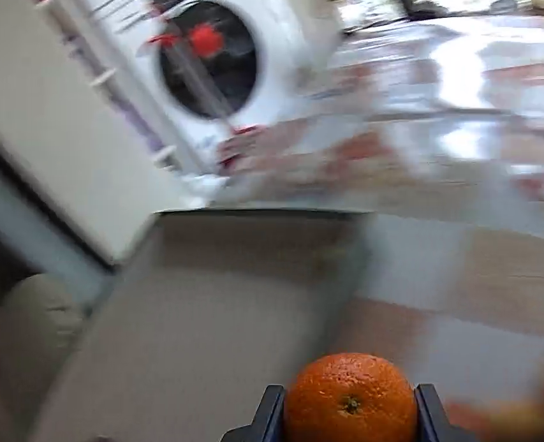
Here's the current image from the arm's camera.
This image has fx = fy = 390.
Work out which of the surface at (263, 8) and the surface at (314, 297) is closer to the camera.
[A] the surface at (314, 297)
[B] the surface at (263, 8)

[A] the surface at (314, 297)

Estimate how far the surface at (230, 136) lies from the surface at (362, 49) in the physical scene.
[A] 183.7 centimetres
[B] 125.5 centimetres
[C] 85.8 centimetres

[C] 85.8 centimetres

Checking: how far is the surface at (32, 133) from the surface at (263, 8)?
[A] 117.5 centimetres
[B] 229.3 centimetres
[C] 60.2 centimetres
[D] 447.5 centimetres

[A] 117.5 centimetres

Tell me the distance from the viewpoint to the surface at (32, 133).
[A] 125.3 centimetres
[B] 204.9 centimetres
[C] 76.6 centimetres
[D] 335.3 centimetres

[C] 76.6 centimetres

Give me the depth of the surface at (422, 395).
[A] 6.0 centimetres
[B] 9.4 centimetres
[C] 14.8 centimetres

[B] 9.4 centimetres

